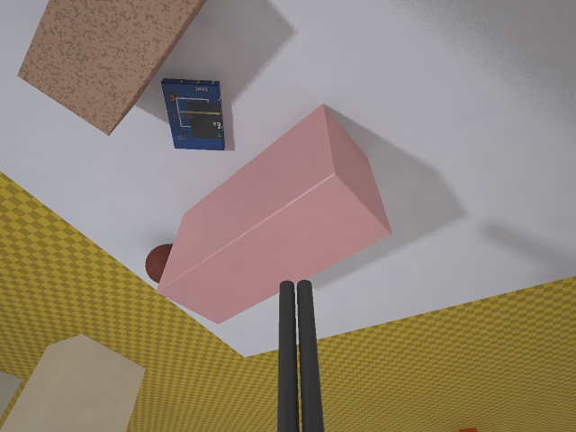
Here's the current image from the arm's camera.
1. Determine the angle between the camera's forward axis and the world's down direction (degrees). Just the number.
42
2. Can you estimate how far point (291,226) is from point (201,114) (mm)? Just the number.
109
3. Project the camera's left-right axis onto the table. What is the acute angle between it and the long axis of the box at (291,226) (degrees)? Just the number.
41
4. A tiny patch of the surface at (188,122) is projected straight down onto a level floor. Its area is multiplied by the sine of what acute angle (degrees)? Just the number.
90
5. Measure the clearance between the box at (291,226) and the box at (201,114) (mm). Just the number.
23
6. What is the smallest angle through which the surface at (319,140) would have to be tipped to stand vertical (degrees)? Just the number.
0
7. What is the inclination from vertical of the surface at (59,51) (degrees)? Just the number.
90
